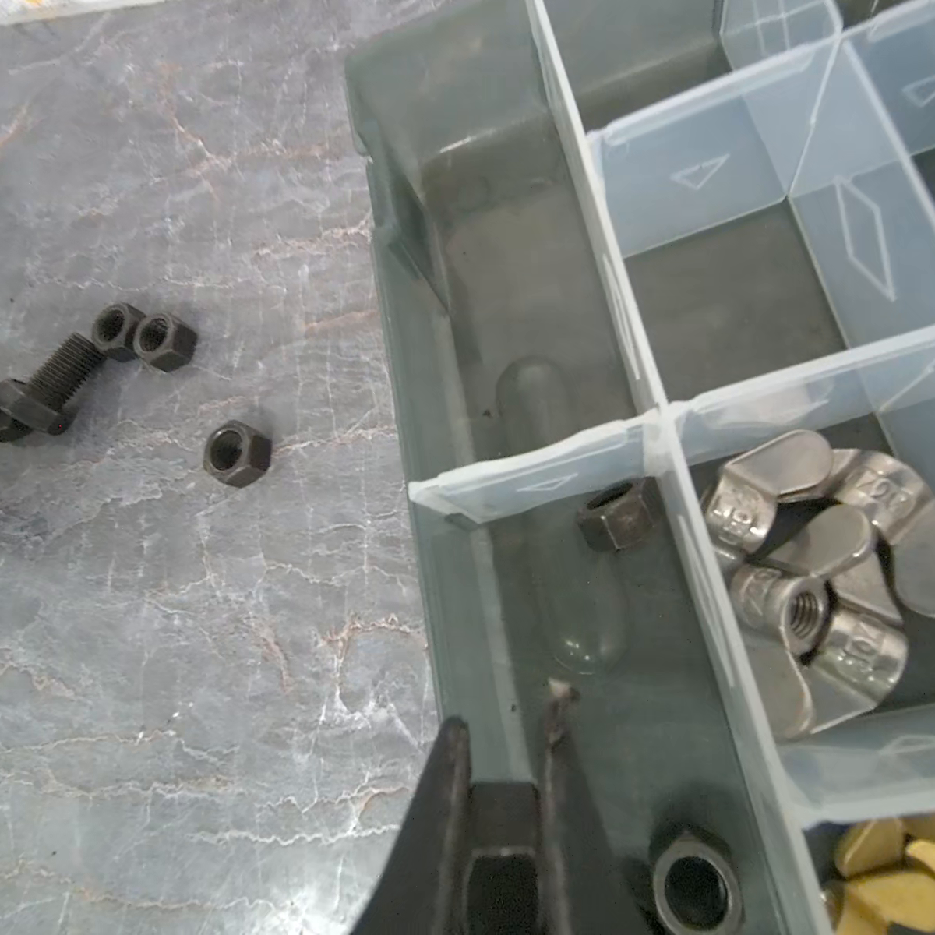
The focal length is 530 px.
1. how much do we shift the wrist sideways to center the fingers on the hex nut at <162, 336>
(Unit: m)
left 0.145
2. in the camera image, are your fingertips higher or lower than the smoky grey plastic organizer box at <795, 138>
lower
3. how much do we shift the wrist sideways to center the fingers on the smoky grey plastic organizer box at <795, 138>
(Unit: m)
right 0.085
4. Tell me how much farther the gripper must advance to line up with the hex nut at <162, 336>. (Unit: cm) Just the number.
16.6
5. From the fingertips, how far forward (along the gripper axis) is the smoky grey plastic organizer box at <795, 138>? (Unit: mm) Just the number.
107
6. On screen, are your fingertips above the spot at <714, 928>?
yes
